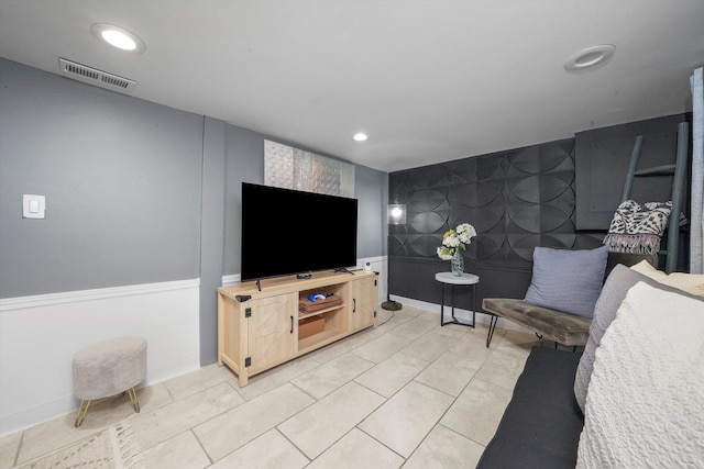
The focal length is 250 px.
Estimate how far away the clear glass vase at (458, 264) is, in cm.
316.2
